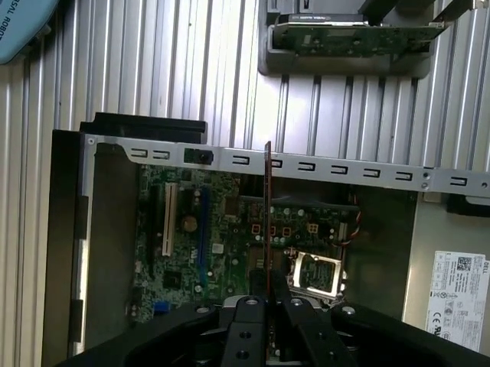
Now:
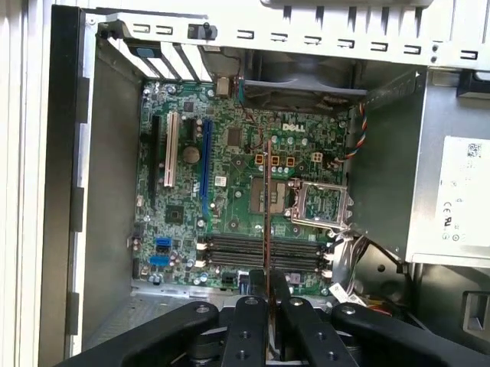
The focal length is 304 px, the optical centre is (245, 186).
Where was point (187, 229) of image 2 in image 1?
[185, 294]
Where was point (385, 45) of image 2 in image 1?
[377, 171]
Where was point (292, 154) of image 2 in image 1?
[289, 224]
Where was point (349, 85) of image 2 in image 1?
[343, 195]
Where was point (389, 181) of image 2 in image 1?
[381, 276]
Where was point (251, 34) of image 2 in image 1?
[246, 160]
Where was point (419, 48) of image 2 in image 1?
[410, 175]
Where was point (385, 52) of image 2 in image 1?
[377, 178]
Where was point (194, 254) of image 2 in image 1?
hidden
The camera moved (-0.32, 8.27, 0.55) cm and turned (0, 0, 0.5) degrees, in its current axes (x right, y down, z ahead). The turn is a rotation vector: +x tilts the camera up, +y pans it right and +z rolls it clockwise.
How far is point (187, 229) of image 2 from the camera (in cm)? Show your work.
Same point in image 1: (185, 294)
Lens distortion: small
Corrected for the turn = (185, 294) rotated by (0, 0, -0.5) degrees = (186, 295)
Shift in y = 295 - 229 = 66 px
Pixels from centre = 295 - 186 = 109 px
Depth = (focal length × move down - pixels from centre × move ahead) / shift = (304 × 8.27 - 109 × 0.55) / 66 = (2514.08 - 59.95) / 66 = 2454.13 / 66 = 37.2 cm
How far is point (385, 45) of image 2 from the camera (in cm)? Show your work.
Same point in image 1: (377, 171)
Lens distortion: small
Corrected for the turn = (377, 171) rotated by (0, 0, -0.5) degrees = (377, 170)
Shift in y = 170 - 45 = 125 px
Pixels from centre = 170 - 186 = -16 px
Depth = (focal length × move down - pixels from centre × move ahead) / shift = (304 × 8.27 - (-16) × 0.55) / 125 = (2514.08 - (-8.8)) / 125 = 2522.88 / 125 = 20.2 cm
